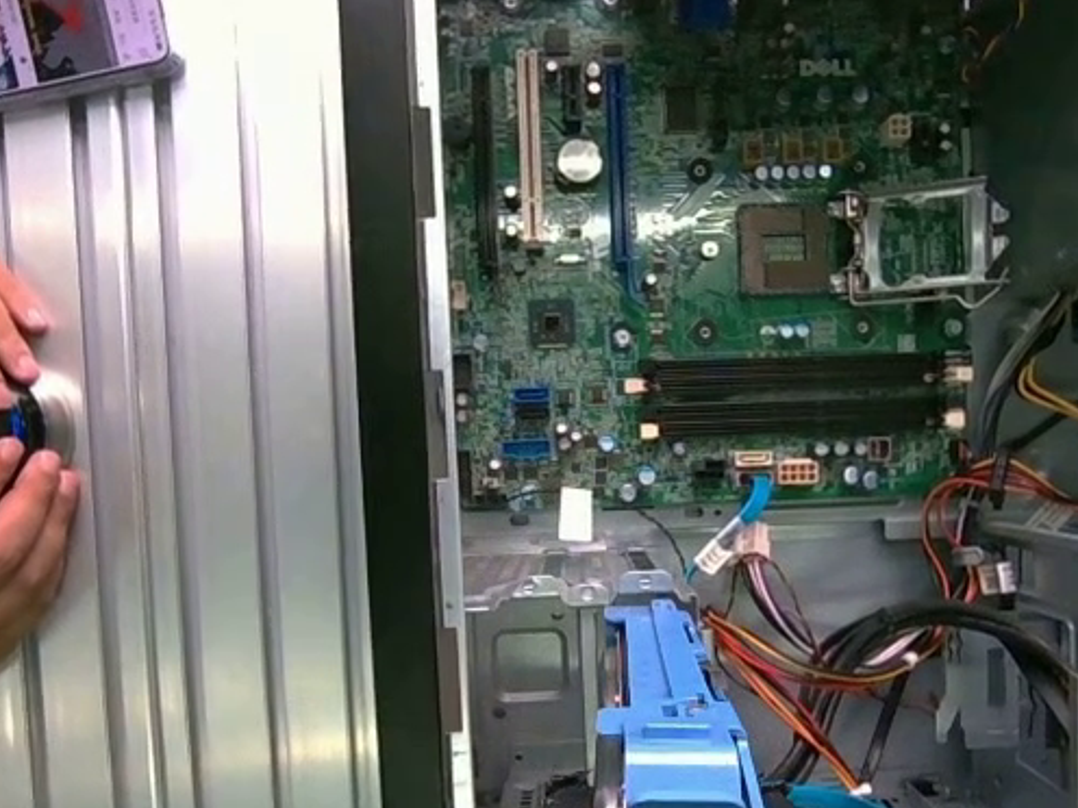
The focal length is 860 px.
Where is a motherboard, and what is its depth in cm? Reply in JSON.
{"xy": [661, 333], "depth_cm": 40.4}
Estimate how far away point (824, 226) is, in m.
0.401
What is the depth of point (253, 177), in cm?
41.1
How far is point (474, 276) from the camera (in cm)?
39.9
